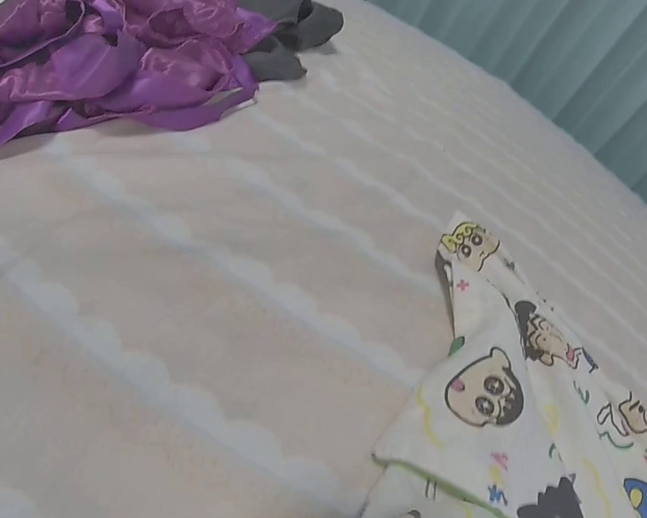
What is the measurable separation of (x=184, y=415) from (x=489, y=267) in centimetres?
23.3

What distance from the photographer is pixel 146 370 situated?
0.15m

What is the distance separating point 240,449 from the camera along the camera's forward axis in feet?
0.46

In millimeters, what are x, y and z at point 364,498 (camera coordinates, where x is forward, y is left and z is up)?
(137, -14, -101)

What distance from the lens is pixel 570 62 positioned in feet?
3.51

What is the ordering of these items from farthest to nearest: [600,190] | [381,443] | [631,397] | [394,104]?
1. [600,190]
2. [394,104]
3. [631,397]
4. [381,443]

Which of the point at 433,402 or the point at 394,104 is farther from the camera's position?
the point at 394,104

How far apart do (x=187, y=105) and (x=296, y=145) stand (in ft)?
0.30

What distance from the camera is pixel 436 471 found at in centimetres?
13.6

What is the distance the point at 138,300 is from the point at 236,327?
50 mm

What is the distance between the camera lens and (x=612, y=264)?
0.42 metres

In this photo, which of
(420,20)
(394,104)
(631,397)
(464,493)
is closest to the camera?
(464,493)

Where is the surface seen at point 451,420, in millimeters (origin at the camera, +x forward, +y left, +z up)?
(154, -58, -74)

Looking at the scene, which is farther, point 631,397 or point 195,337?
point 631,397

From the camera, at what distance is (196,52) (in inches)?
12.03

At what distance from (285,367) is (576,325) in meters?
0.27

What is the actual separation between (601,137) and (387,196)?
130.8 centimetres

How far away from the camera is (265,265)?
0.22 m

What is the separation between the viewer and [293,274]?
0.22 metres

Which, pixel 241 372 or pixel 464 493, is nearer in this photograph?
pixel 464 493

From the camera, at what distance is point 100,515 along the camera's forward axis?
10.9 centimetres

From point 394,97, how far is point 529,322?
0.38 m

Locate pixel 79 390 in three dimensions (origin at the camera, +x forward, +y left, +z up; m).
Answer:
(0.140, 0.104, -0.048)
